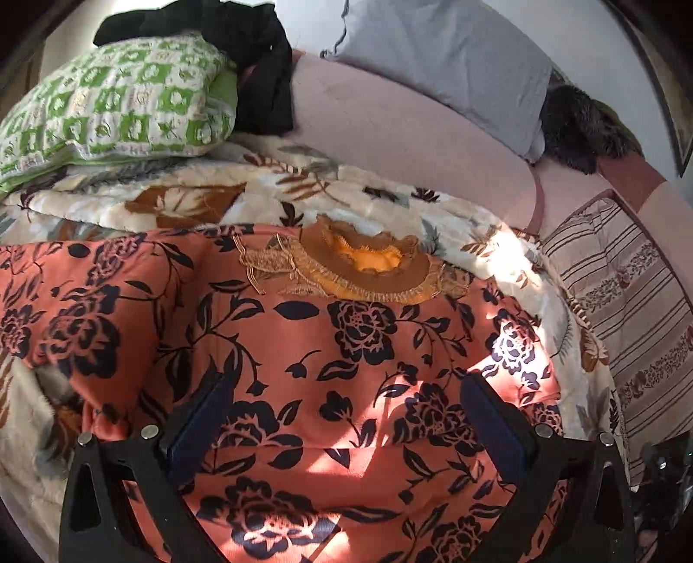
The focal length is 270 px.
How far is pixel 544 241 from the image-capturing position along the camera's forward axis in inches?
22.79

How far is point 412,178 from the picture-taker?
44.3 centimetres

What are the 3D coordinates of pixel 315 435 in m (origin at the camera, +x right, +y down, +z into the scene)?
(-0.020, 0.092, 0.162)

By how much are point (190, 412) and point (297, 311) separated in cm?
13.5

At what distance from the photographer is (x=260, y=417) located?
154 millimetres

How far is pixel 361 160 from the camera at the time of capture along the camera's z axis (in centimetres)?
40.9

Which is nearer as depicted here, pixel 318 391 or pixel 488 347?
pixel 318 391

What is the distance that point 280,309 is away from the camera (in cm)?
20.1

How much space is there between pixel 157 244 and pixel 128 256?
3.8 centimetres

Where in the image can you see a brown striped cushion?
(628, 303)

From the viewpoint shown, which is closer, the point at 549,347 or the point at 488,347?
the point at 488,347

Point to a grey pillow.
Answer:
(442,65)

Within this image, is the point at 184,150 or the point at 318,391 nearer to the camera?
the point at 318,391

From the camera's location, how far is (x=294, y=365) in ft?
0.59

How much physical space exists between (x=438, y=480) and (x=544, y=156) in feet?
3.12

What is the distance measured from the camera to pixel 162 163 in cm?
27.3

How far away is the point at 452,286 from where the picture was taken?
0.31 metres

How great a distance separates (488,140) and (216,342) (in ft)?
2.14

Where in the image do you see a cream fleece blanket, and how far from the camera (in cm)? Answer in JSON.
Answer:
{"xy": [381, 204], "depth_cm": 37.5}

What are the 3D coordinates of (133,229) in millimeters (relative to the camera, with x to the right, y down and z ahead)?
(-210, -68, 196)

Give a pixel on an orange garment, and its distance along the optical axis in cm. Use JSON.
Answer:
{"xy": [329, 347], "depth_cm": 19.9}
